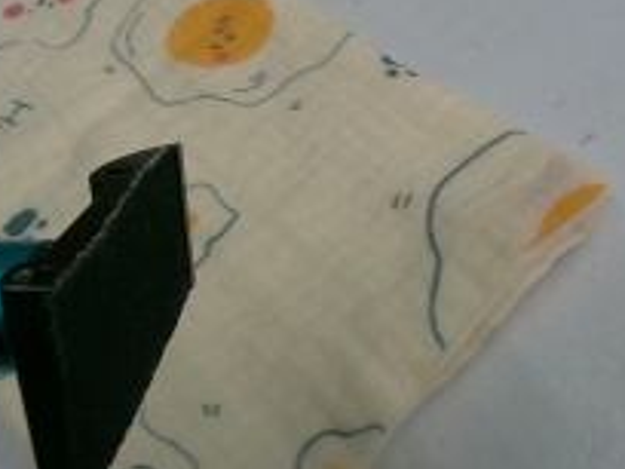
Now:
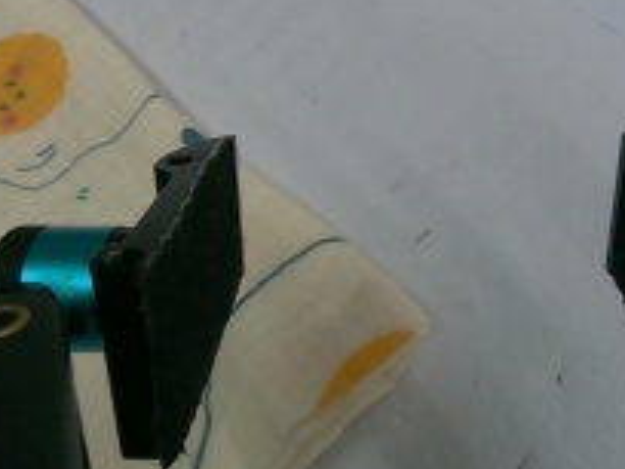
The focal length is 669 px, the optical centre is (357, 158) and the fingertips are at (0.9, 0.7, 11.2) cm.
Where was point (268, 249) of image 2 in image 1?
[469, 137]
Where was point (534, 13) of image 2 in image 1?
out of view
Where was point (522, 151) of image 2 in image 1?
out of view
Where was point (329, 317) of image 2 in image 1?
[531, 180]
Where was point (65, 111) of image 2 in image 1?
[273, 47]
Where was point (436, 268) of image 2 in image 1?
[603, 159]
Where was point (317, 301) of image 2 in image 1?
[517, 171]
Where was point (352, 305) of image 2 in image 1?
[548, 171]
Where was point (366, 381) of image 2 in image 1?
[571, 222]
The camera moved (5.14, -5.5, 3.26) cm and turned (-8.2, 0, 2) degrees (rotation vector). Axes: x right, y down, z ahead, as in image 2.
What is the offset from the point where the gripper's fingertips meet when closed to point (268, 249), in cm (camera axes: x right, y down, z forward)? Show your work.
Match in image 1: (469, 137)
Lens distortion: small
Without the rotation = (469, 137) rotated by (8.2, 0, -2) degrees = (468, 36)
Disparity in y = 36 - 249 = -213 px
Pixels from centre = 36 - 158 = -122 px
Depth = (focal length × move down - pixels from centre × move ahead) / disparity = (669 × (-5.5) - (-122) × 3.26) / (-213) = (-3679.5 - (-397.72)) / (-213) = -3281.78 / (-213) = 15.4 cm
Right of the camera = (x - centre x) × depth / focal length = (268 - 357) × 15.4 / 669 = -2.0 cm
Down from the camera = (y - centre y) × depth / focal length = (249 - 158) × 15.4 / 669 = 2.1 cm
Offset = (right, down, depth) - fingertips = (-2.0, 2.1, 15.4) - (0.9, 0.7, 11.2) = (-2.9, 1.4, 4.2) cm
Is that point where the fingertips would close? no
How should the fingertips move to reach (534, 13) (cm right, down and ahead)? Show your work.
Match in image 1: out of view, so can't triangulate
Depth ≈ 18.1 cm
Right of the camera = (x - centre x) × depth / focal length = (534 - 357) × 18.1 / 669 = 4.8 cm
Down from the camera = (y - centre y) × depth / focal length = (13 - 158) × 18.1 / 669 = -3.9 cm
Offset = (right, down, depth) - fingertips = (4.8, -3.9, 18.1) - (0.9, 0.7, 11.2) = (3.9, -4.6, 6.9) cm
Is that point where the fingertips would close? no
